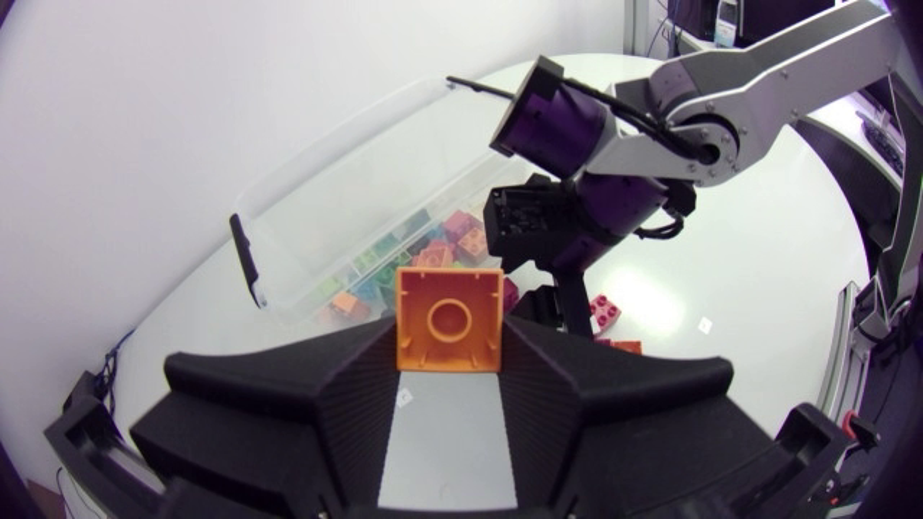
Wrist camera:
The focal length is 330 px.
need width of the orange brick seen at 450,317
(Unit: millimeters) about 32 mm
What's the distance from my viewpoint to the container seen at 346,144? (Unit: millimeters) about 343 mm
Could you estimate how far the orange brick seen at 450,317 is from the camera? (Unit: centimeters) about 9.9 cm
